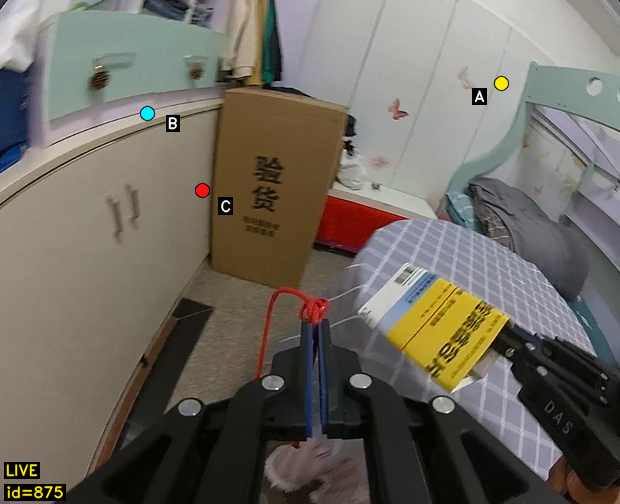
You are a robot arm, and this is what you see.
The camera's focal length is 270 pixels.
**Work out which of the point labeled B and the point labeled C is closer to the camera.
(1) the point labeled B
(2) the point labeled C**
(1) the point labeled B

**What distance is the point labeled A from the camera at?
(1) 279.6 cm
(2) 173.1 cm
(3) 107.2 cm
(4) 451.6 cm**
(3) 107.2 cm

